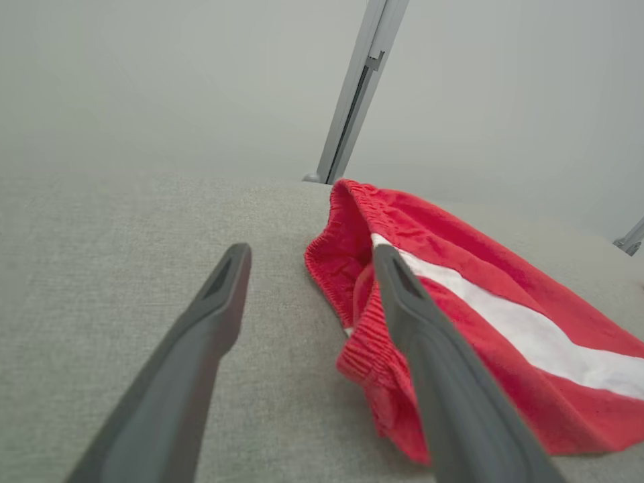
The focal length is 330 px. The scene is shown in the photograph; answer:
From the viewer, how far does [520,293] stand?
0.224m

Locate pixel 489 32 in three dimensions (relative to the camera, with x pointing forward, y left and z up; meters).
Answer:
(0.596, -0.318, 0.397)

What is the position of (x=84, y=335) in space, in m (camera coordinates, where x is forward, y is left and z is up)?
(0.170, 0.122, -0.048)

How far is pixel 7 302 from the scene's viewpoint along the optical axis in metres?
0.173

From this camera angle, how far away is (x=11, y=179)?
0.855 ft

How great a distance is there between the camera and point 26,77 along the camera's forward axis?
1.611ft

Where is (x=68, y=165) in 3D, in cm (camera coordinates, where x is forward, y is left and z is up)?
(30.0, 23.4, 7.1)

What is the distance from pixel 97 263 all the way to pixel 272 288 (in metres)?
0.112

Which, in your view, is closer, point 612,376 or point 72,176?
point 612,376

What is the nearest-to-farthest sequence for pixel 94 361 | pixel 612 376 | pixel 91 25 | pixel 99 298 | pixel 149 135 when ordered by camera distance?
pixel 94 361 < pixel 99 298 < pixel 612 376 < pixel 91 25 < pixel 149 135

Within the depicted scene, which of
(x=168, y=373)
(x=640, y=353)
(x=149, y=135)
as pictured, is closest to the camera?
(x=168, y=373)

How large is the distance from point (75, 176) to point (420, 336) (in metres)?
0.329

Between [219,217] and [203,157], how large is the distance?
404 mm

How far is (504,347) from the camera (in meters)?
0.169

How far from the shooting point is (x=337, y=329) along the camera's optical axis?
21.6 centimetres

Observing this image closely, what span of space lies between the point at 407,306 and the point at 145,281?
184mm

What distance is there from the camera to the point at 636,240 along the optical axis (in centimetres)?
112.7

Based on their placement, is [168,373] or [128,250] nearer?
[168,373]

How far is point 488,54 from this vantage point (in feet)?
2.041

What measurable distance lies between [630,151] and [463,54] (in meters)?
0.643

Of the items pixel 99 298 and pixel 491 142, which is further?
pixel 491 142

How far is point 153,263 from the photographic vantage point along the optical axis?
0.724ft

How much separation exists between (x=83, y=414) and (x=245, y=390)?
0.071m
